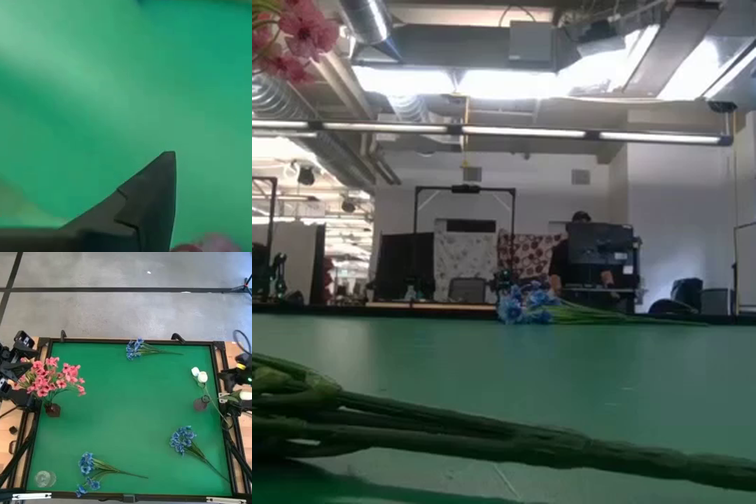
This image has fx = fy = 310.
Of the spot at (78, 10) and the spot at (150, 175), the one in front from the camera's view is the spot at (150, 175).
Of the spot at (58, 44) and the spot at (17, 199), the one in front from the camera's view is the spot at (17, 199).
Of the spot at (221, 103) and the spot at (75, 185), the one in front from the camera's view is the spot at (221, 103).
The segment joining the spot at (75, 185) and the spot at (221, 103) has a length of 8.6 in.
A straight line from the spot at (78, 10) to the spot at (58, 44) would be 2.7 in long.
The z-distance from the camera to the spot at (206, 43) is 15.7 in.
